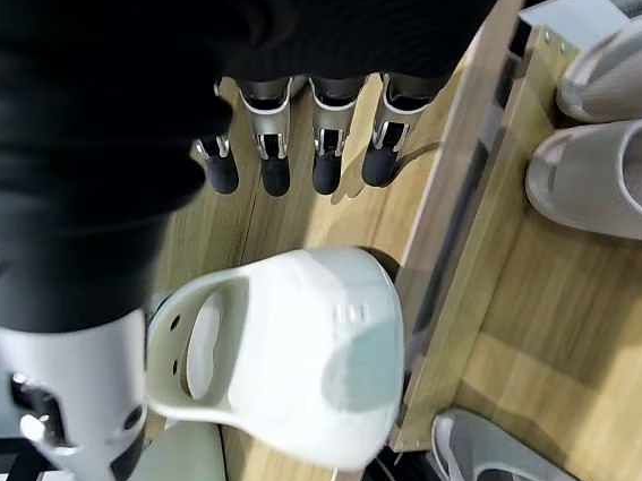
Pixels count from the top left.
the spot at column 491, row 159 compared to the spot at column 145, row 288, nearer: the spot at column 145, row 288
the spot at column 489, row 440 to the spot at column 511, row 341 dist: 10.6 cm
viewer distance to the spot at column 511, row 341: 40.2 cm
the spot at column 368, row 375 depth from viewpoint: 11.1 cm
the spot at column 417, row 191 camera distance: 13.6 cm
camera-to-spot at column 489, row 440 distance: 37.4 cm
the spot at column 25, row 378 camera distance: 5.7 cm
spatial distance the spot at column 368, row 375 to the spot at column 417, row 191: 6.8 cm
